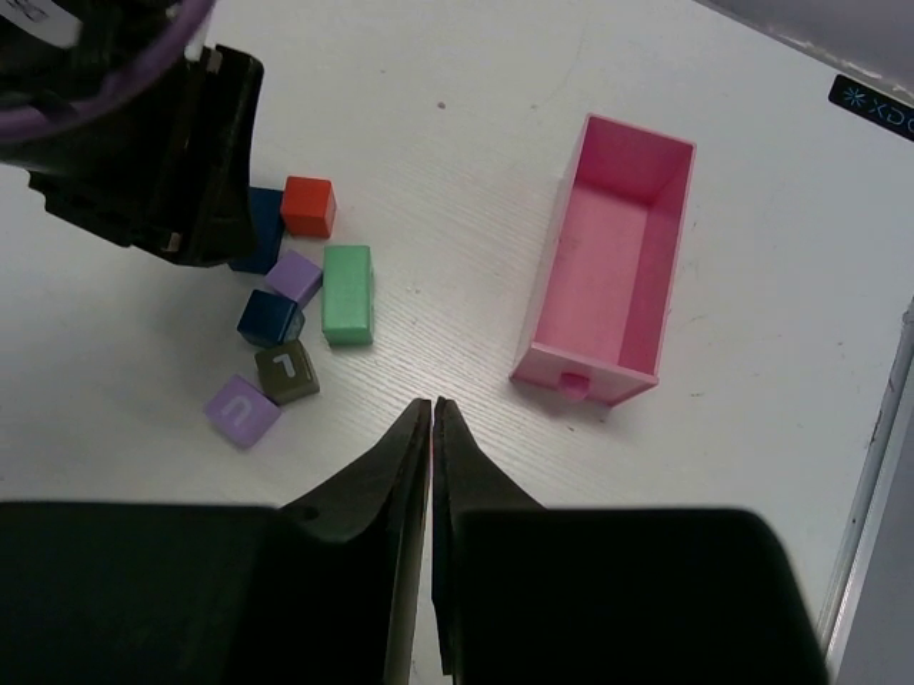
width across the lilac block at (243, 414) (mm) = 36
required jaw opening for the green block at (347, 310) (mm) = 31
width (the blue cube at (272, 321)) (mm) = 36
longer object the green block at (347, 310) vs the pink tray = pink tray
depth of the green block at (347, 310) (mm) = 350
